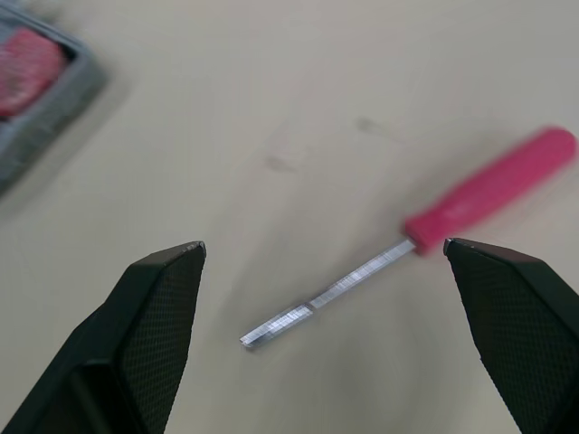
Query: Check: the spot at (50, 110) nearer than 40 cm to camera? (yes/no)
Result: yes
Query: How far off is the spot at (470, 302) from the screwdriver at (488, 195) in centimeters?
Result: 8.7 cm
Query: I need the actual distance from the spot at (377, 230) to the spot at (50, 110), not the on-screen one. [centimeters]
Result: 20.5 cm
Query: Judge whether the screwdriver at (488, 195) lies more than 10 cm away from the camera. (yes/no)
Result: yes
